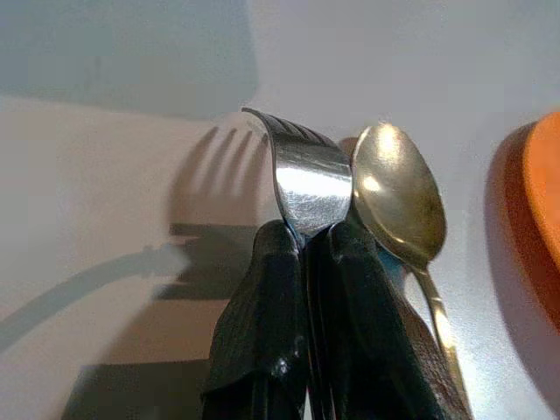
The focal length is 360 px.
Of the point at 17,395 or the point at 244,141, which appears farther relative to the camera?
the point at 244,141

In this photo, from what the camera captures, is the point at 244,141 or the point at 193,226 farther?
the point at 244,141

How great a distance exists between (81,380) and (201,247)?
48 millimetres

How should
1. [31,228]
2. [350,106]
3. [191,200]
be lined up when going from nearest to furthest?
[31,228]
[191,200]
[350,106]

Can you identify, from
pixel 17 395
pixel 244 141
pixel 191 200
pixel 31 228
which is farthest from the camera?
pixel 244 141

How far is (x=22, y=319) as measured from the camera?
0.091 m

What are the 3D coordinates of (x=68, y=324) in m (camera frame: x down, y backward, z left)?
(0.030, -0.094, 0.057)

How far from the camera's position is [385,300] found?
0.065 metres

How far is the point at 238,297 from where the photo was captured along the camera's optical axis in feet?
0.239

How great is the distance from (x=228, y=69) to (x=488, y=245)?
0.145 meters

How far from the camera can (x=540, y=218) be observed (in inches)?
6.20

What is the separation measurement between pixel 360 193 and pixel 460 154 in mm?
84

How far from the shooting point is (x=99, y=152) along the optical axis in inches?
4.89

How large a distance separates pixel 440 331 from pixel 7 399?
12.6cm

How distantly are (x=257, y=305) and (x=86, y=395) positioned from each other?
0.190ft

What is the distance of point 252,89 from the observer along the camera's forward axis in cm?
16.9

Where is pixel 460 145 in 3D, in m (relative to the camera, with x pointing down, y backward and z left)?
(-0.036, -0.193, -0.097)

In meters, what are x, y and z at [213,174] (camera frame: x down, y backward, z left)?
(-0.014, -0.134, 0.027)

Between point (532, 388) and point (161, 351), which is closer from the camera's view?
point (161, 351)

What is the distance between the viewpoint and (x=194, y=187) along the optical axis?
0.128 m

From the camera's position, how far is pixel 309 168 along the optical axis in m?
0.107

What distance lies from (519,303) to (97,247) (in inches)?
6.29

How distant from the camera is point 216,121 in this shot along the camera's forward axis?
150 millimetres
